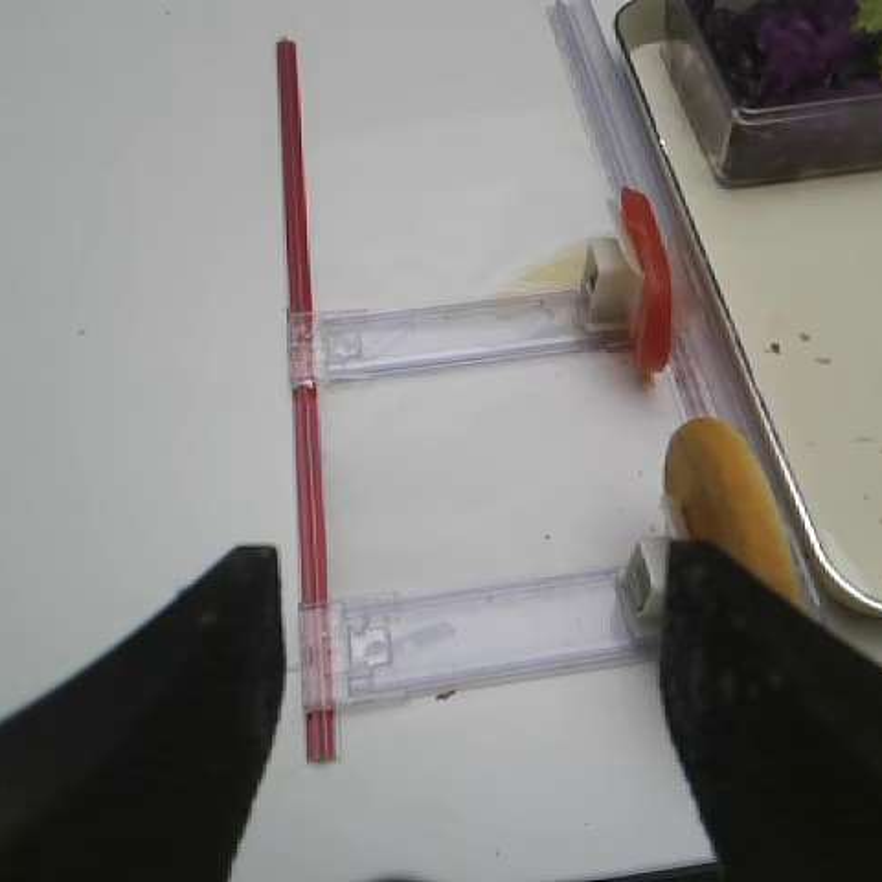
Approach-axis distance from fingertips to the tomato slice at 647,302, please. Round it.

24 centimeters

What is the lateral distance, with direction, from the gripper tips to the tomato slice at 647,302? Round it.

right: 7 centimeters

